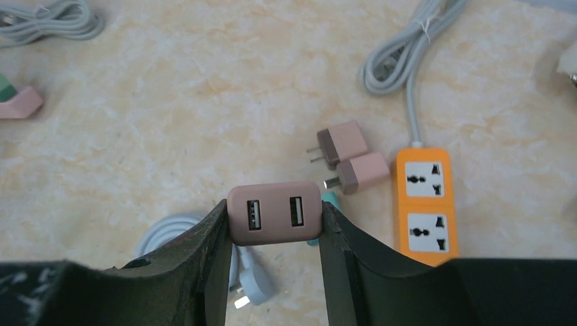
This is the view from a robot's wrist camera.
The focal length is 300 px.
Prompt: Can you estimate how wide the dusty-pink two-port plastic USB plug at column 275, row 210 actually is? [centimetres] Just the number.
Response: 2.5

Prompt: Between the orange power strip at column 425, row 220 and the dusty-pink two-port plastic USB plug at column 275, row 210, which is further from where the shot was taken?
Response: orange power strip

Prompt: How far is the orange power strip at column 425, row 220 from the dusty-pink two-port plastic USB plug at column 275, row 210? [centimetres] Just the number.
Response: 19.6

